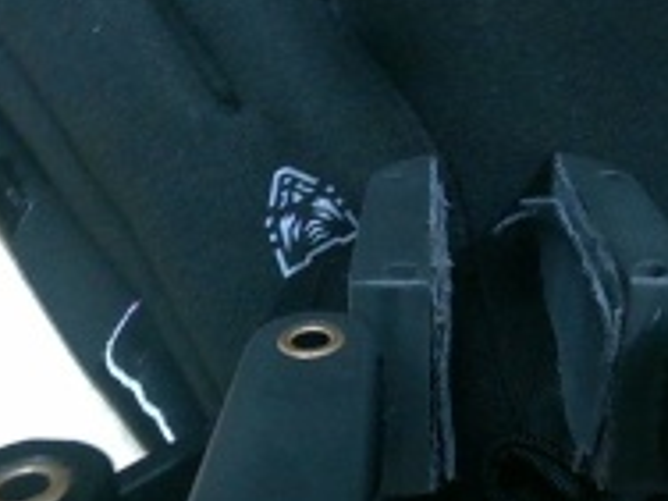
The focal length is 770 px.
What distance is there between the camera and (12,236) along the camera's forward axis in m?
0.11

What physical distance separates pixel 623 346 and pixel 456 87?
0.05m

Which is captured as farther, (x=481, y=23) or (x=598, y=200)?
(x=481, y=23)

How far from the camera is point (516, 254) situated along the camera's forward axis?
0.10 meters

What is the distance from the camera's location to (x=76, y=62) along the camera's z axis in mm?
108

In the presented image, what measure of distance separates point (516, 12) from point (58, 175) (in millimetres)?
68

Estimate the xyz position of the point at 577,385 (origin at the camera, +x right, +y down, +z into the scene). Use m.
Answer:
(0.026, 0.015, 0.081)

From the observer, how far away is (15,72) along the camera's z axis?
11.2 centimetres

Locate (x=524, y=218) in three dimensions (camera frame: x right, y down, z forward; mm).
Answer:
(26, -4, 102)

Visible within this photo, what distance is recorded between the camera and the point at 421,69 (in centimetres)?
10.8

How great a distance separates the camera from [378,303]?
7.4cm

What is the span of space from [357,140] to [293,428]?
53 millimetres

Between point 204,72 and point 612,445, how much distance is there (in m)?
0.07

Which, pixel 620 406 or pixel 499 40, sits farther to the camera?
pixel 499 40

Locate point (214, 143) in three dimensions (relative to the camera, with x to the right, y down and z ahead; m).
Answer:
(-0.015, -0.014, 0.104)

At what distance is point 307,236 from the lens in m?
0.10

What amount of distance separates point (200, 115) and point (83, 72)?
0.056ft

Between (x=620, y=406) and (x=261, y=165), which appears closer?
(x=620, y=406)

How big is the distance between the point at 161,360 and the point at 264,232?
2.1 centimetres

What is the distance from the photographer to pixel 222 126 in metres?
0.10

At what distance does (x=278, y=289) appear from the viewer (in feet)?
0.32
